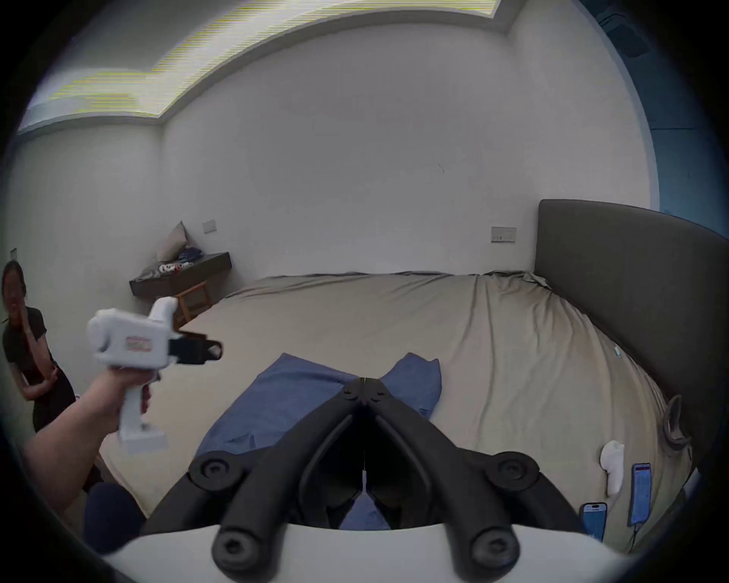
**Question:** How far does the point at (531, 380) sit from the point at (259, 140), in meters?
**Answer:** My estimate is 1.89 meters.

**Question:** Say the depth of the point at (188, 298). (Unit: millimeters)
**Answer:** Approximately 1234 millimeters.

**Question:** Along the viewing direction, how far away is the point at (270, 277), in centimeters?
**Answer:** Somewhere near 150 centimeters.

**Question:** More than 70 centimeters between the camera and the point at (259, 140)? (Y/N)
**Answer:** Y

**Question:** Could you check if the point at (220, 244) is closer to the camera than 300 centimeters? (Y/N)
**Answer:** Y

